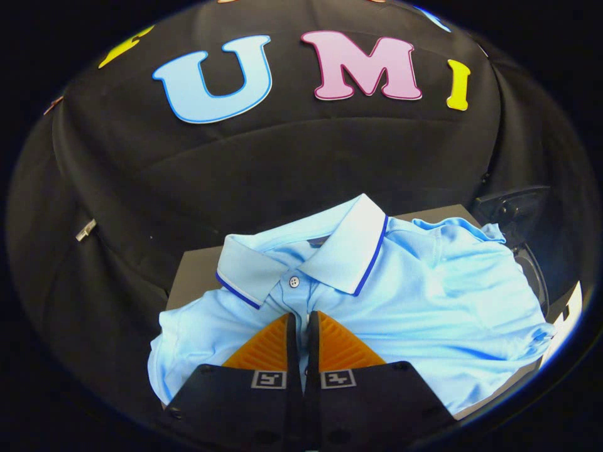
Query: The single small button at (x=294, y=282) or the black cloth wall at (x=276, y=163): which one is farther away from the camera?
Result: The black cloth wall.
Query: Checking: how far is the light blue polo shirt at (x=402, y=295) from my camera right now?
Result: ~13.6 cm.
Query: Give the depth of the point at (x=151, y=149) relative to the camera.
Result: ~43.5 cm.
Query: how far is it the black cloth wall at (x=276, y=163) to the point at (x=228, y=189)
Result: ~17.4 cm.
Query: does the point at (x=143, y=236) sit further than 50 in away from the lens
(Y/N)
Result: N.
